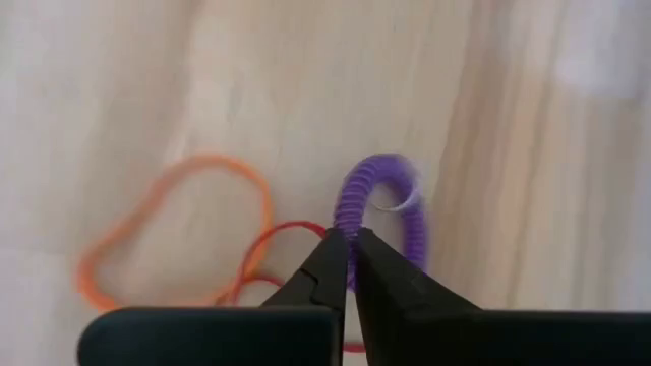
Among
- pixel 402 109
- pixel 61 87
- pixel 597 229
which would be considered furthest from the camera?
pixel 597 229

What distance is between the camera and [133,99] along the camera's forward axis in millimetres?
115

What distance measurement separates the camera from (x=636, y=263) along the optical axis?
0.171m

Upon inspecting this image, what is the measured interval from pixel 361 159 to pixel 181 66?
3.01 inches

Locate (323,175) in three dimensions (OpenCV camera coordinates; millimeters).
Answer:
(0, -4, 130)

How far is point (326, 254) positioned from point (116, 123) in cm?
8.7

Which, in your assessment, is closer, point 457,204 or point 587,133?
point 457,204

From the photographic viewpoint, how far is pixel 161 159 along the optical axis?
4.55 inches

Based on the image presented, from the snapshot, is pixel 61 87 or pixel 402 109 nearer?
pixel 61 87

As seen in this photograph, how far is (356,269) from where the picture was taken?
3.65 inches

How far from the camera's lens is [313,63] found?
13.2 cm

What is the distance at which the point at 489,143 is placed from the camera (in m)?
0.152

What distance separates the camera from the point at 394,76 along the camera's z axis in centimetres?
14.1

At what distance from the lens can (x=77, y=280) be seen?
0.349 ft

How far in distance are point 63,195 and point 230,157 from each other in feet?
0.180

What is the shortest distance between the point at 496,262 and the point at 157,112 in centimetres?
15.4

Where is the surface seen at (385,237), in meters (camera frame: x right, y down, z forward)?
(0.026, 0.021, 0.136)
